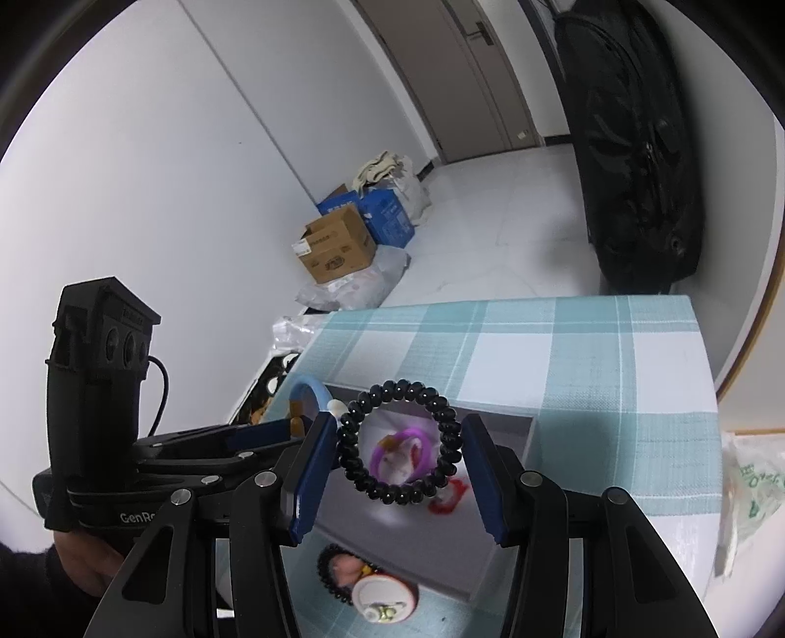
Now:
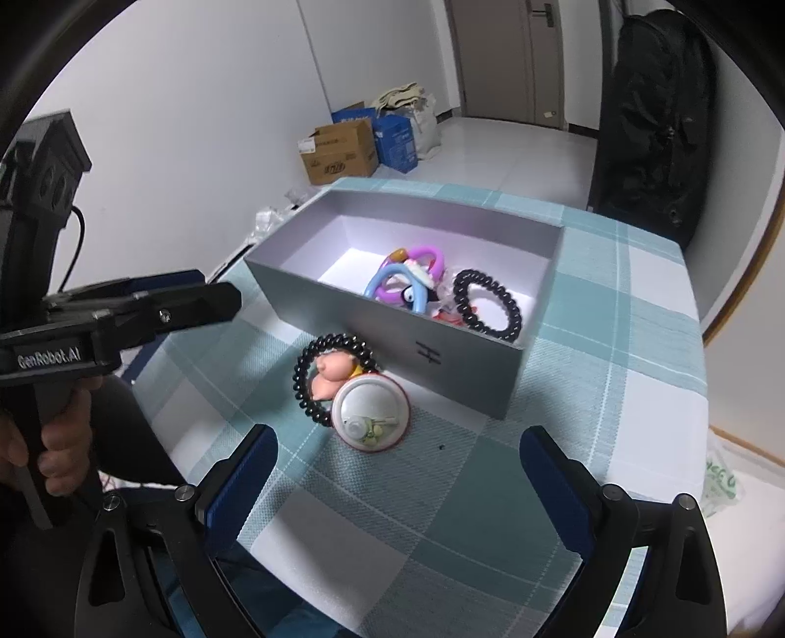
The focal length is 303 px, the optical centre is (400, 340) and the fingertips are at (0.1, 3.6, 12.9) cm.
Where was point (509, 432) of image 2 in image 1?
[500, 603]
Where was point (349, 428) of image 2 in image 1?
[367, 615]
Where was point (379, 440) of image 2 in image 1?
[392, 619]
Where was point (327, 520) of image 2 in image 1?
out of view
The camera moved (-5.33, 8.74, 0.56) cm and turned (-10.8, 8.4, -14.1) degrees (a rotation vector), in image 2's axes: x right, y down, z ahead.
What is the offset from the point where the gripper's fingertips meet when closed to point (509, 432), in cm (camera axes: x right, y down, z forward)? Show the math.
Same point in image 1: (500, 603)
Lens distortion: large, but it mostly cancels out here
Corrected for the turn = (500, 603) rotated by (10.8, -8.4, 14.1) degrees = (393, 521)
Shift in x = 393 - 509 = -116 px
Pixels from centre = 393 - 400 = -7 px
Depth = (focal length * move right - pixels from centre * move ahead) / shift = (303 * (-5.33) - (-7) * 0.56) / (-116) = (-1614.99 - (-3.92)) / (-116) = -1611.07 / (-116) = 13.9 cm
Right of the camera: about 5.4 cm
Down from the camera: about 4.6 cm
Offset = (right, down, depth) - fingertips = (5.4, 4.6, 13.9) - (0.1, 3.6, 12.9) = (5.3, 1.0, 1.0) cm
Between the fingers? no
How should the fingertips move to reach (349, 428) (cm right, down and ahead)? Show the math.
Same point in image 1: (367, 615)
Lens distortion: too large to triangulate
Depth by eye: about 14.3 cm
Right of the camera: about -2.5 cm
Down from the camera: about 4.3 cm
Offset = (right, down, depth) - fingertips = (-2.5, 4.3, 14.3) - (0.1, 3.6, 12.9) = (-2.6, 0.7, 1.4) cm
Between the fingers? maybe
